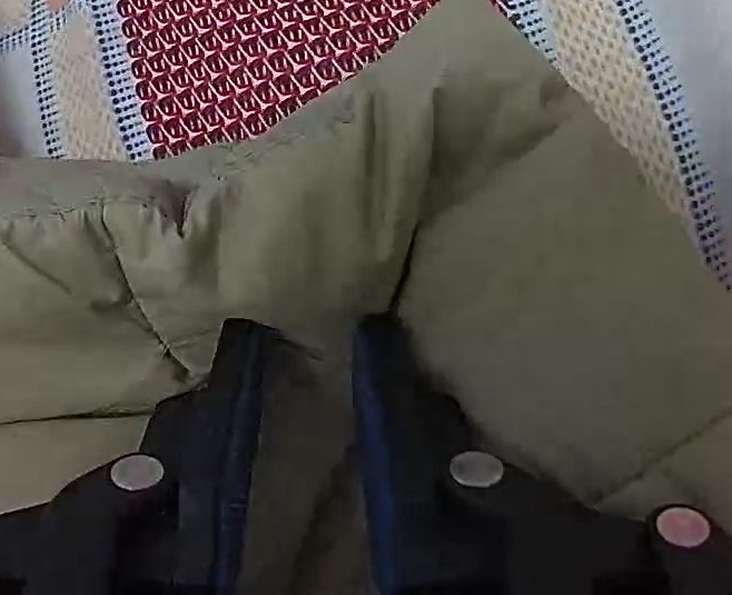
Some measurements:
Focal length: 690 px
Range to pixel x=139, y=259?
10.2 centimeters.
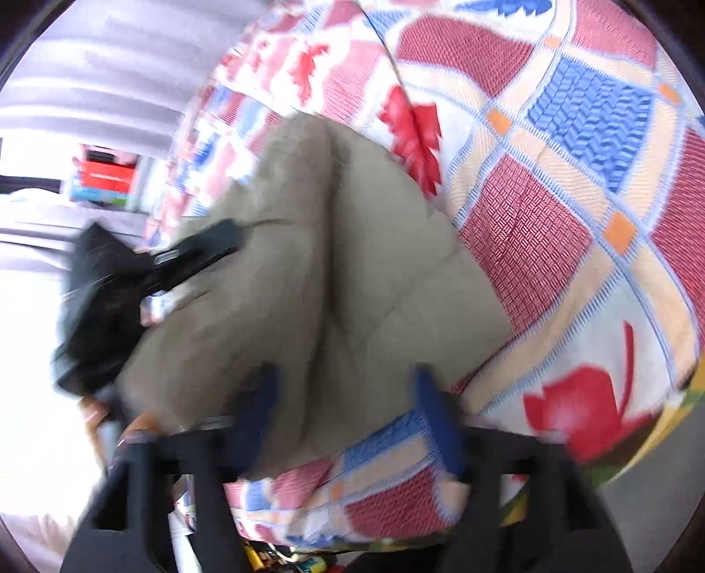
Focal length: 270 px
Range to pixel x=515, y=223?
13.7 centimeters.
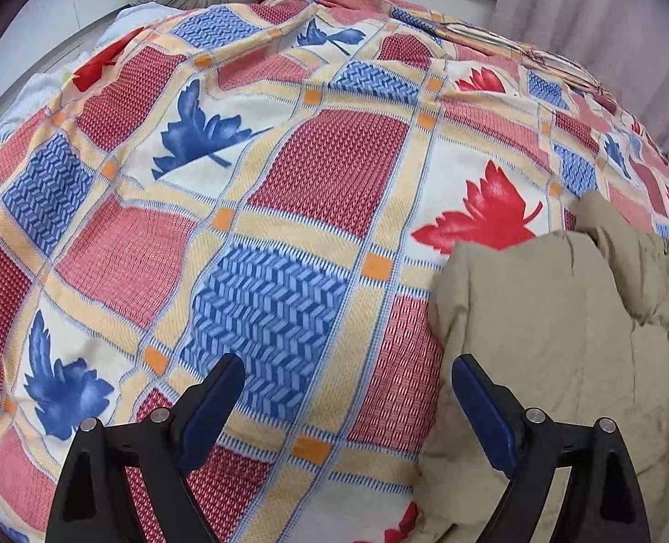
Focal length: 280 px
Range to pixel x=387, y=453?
13.3 centimeters.
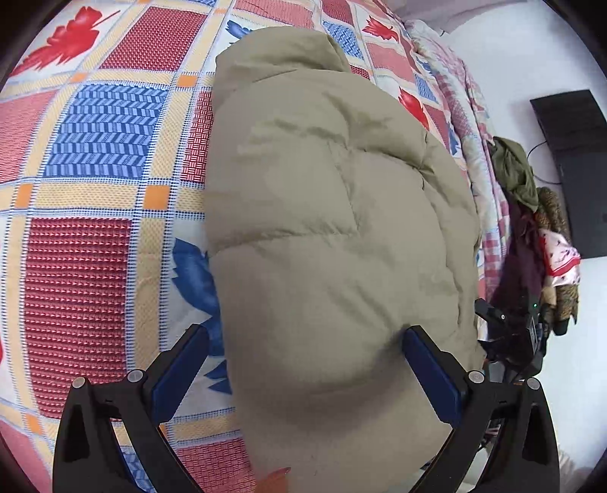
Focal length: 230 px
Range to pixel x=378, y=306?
10.8 centimeters.
